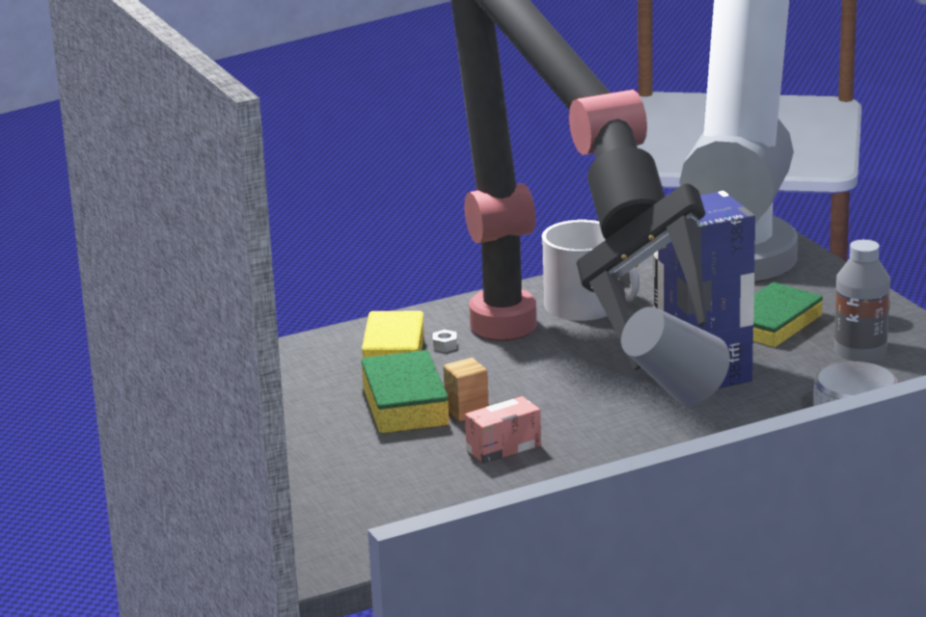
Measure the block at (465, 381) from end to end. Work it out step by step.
True size ≈ 5.5 cm
Endpoints: (465, 360), (467, 413)
Apparent size = √((467 - 465)² + (413 - 360)²) = 53 px
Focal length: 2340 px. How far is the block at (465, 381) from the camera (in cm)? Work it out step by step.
Depth = focal length · true size / apparent size = 2340 · 5.5 / 53 = 242.8 cm
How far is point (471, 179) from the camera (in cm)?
535.5
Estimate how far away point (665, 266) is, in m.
2.445
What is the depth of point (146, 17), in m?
2.099
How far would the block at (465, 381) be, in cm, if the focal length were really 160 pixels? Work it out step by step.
Depth = focal length · true size / apparent size = 160 · 5.5 / 53 = 16.6 cm
